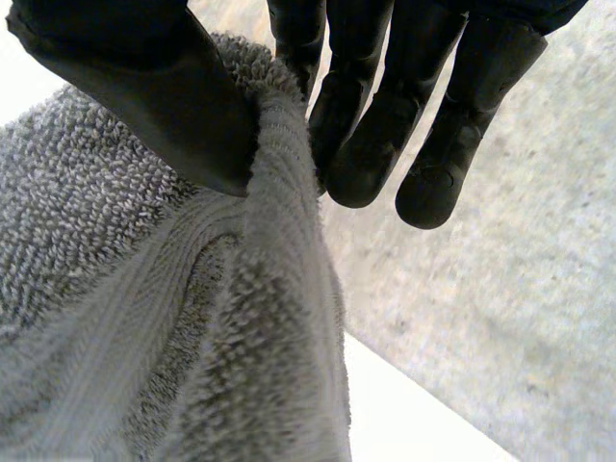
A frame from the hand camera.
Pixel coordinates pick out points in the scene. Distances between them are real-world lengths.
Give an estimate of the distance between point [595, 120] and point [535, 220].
Approximately 14.7 centimetres.

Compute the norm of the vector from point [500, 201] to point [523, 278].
Approximately 11.5 centimetres.

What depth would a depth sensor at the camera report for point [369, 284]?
Approximately 66.8 centimetres.

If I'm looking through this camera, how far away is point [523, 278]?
Approximately 54.2 centimetres.

